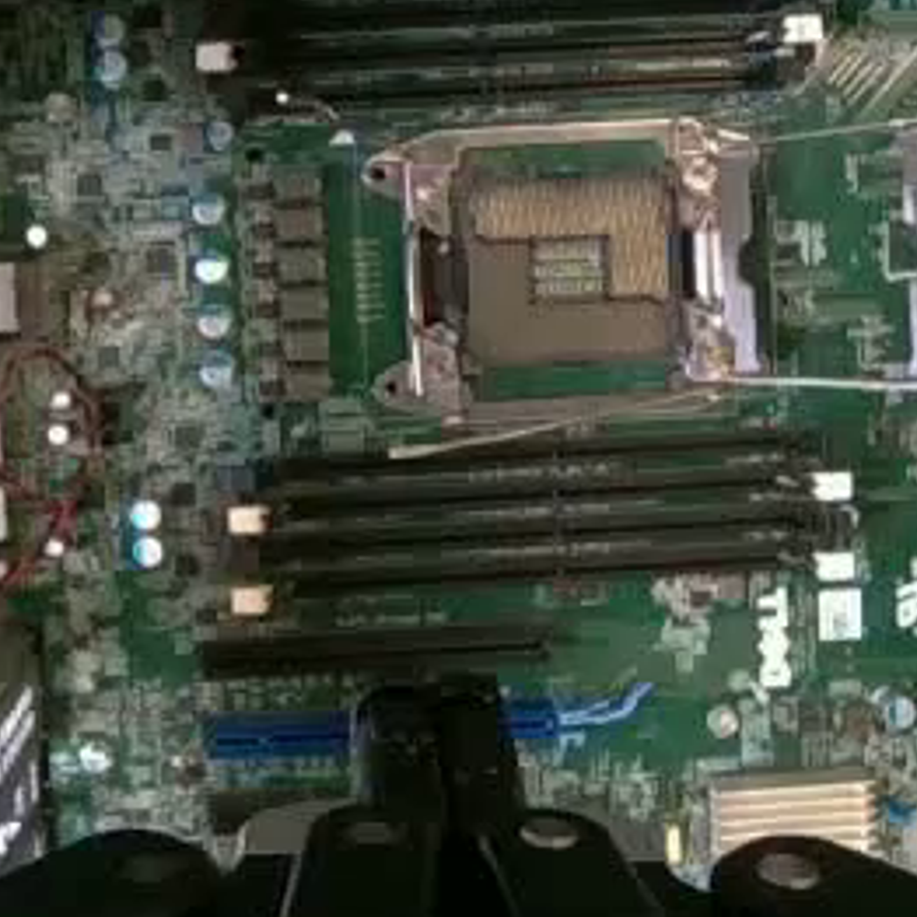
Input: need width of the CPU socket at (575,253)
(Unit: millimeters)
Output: About 85mm
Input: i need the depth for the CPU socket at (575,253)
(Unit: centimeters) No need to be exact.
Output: About 36cm
